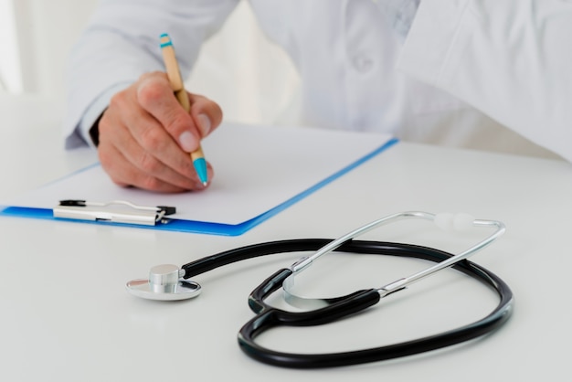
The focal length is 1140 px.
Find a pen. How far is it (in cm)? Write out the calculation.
Position in the image: (181, 97)
Edges: (164, 33), (205, 185)
Size in pixels = √((205 - 164)² + (185 - 33)²) = 157 px
Physical size ≈ 13.0 cm
Distance from the camera = focal length · physical size / size in pixels = 1140 · 13.0 / 157 = 94.4 cm
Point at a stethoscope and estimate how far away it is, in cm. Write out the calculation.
Position in the image: (343, 304)
Edges: (129, 291), (507, 285)
Size in pixels = √((507 - 129)² + (291 - 285)²) = 378 px
Physical size ≈ 22.0 cm
Distance from the camera = focal length · physical size / size in pixels = 1140 · 22.0 / 378 = 66.3 cm
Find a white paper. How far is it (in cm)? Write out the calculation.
Position in the image: (237, 173)
Edges: (15, 206), (387, 140)
Size in pixels = √((387 - 15)² + (206 - 140)²) = 378 px
Physical size ≈ 32.2 cm
Distance from the camera = focal length · physical size / size in pixels = 1140 · 32.2 / 378 = 97.1 cm
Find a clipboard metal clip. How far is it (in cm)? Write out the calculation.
Position in the image: (113, 212)
Edges: (53, 209), (174, 213)
Size in pixels = √((174 - 53)² + (213 - 209)²) = 121 px
Physical size ≈ 8.9 cm
Distance from the camera = focal length · physical size / size in pixels = 1140 · 8.9 / 121 = 83.9 cm
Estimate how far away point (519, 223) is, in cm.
81.4
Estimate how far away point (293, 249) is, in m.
0.751
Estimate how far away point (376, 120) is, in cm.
124.8
